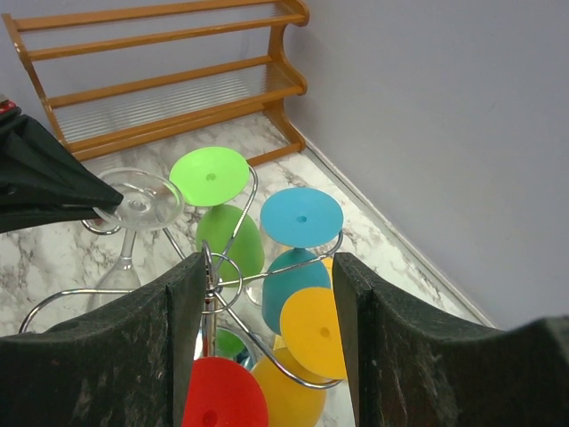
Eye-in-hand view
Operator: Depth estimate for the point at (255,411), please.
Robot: It's about 22.6 cm away.
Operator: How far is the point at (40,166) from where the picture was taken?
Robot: Looks like 21.6 cm.
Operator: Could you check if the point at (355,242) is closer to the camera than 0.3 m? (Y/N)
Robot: N
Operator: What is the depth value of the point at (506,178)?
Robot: Close to 54.8 cm.
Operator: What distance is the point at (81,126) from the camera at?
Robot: That's 61.3 cm.
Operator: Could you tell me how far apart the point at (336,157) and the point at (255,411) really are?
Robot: Looks like 69.3 cm.
